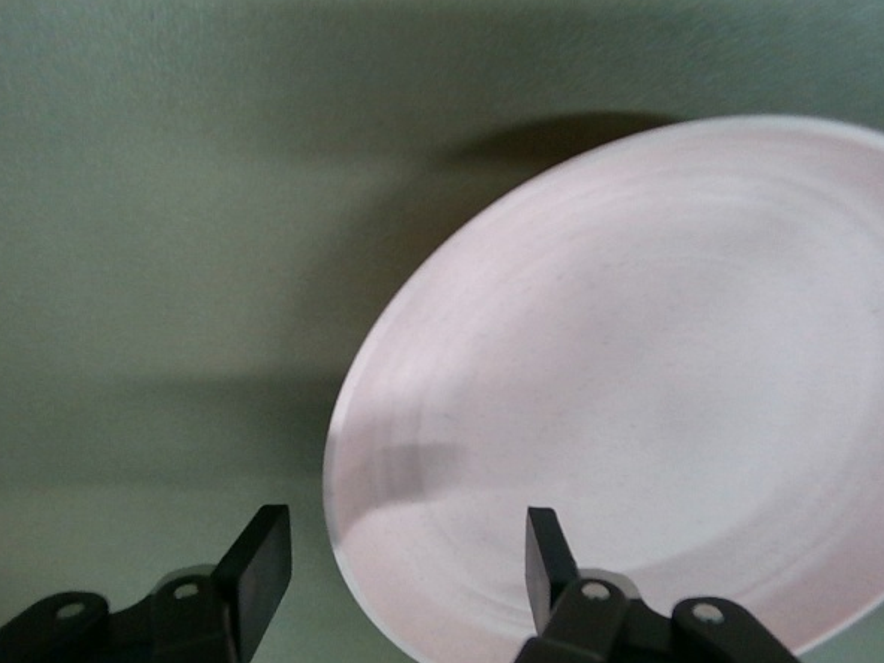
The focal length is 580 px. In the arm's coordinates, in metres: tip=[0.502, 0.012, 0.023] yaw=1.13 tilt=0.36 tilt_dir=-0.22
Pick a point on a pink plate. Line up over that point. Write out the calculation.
Pink plate: pixel (657, 348)
Where the gripper would land: (404, 517)
Gap right in the image ≈ 0.078 m
Gap up in the image ≈ 0.048 m
Image right, in the arm's axes = (cos(yaw), sin(yaw)) = (cos(1.13), sin(1.13)) = (0.427, 0.904)
Image up, in the arm's axes = (-sin(yaw), cos(yaw)) = (-0.904, 0.427)
Move = gap right × image right + gap up × image up = 0.078 × (0.427, 0.904) + 0.048 × (-0.904, 0.427) = (-0.010, 0.091) m
New position = tip + move = (0.502, 0.012) + (-0.010, 0.091) = (0.492, 0.103) m
Distance to move = √((-0.010)² + 0.091²) = 0.092 m
Lined up before the move (within 0.02 m)? 0.092 ≥ 0.02, so no
